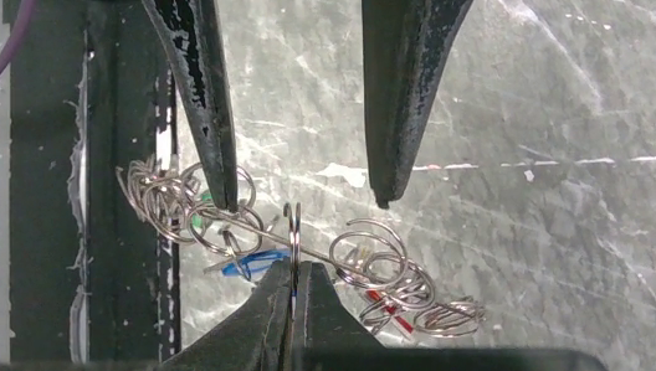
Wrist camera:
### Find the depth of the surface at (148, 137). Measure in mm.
It's 393 mm away.

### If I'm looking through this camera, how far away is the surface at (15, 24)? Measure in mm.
It's roughly 375 mm from the lens.

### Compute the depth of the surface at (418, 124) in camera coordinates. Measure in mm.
That's 111 mm.

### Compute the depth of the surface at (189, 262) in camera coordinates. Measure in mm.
Depth: 383 mm.

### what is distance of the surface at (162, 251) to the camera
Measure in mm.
Roughly 383 mm.

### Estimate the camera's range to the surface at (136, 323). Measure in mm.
It's about 375 mm away.

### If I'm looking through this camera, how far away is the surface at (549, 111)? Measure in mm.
Maybe 398 mm.

